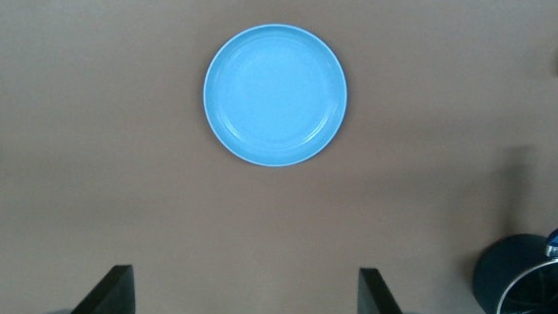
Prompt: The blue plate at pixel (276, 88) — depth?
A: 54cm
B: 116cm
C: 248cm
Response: A

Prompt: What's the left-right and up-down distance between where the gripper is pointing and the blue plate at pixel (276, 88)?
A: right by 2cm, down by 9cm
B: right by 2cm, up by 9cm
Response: B

